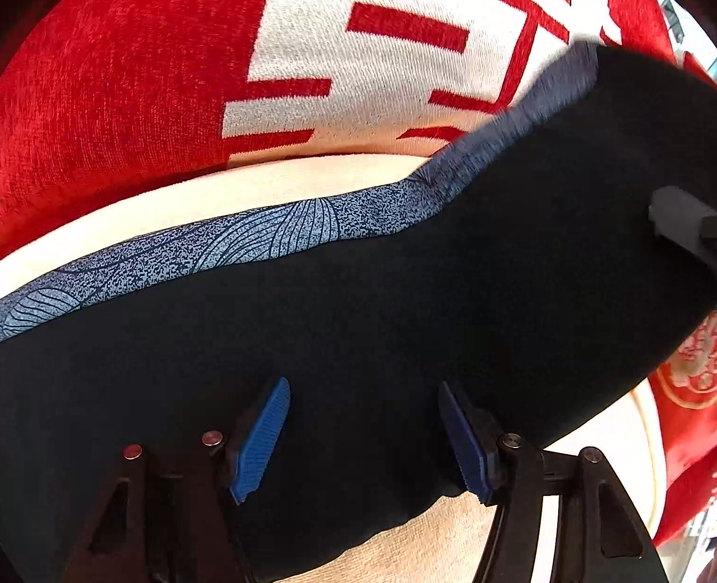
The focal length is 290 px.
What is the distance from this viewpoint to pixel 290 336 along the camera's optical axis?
11.1 cm

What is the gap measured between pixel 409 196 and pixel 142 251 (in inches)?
5.55

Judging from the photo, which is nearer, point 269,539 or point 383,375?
point 269,539

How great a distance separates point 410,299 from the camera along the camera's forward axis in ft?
0.427

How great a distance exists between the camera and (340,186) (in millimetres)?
163

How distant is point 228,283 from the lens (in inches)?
4.51

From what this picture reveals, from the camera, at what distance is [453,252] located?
139 mm

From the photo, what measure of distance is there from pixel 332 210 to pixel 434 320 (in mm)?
73

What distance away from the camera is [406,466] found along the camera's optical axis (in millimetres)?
98

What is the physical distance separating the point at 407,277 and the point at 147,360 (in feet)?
0.393

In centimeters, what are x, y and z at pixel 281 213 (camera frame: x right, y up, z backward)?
(-3.7, 3.8, -13.4)

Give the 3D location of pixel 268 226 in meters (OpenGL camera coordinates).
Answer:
(-0.042, 0.031, -0.130)

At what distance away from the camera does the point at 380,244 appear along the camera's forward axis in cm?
14.1

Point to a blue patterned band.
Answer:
[250, 239]

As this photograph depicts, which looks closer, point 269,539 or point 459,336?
point 269,539

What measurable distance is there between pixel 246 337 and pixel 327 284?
4.1 centimetres

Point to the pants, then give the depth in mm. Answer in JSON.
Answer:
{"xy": [410, 291], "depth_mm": 132}

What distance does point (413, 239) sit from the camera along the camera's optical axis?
0.145 metres

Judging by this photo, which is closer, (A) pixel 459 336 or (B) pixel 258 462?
(B) pixel 258 462
